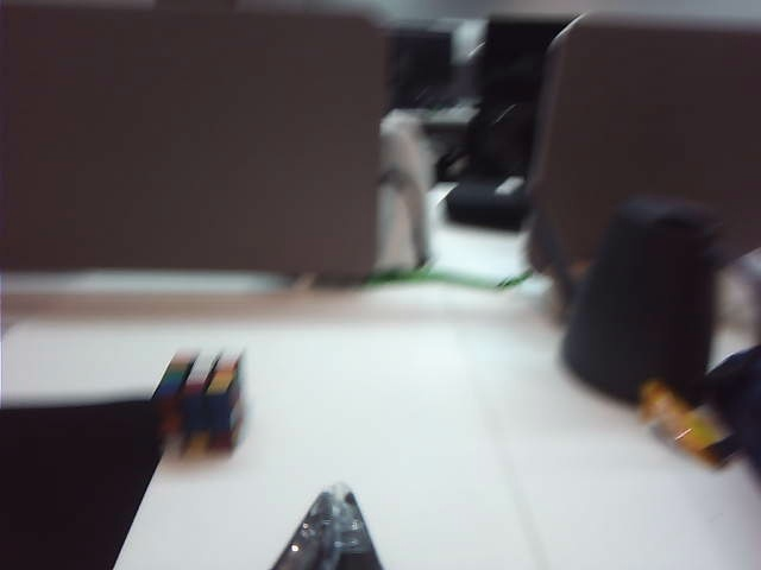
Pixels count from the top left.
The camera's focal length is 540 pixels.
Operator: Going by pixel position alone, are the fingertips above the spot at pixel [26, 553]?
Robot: yes
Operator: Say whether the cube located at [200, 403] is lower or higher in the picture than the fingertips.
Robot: higher
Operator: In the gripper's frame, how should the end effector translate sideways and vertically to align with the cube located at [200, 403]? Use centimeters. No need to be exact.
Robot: left by 14 centimeters, down by 22 centimeters
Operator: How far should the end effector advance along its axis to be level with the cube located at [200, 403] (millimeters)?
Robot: 244 millimeters
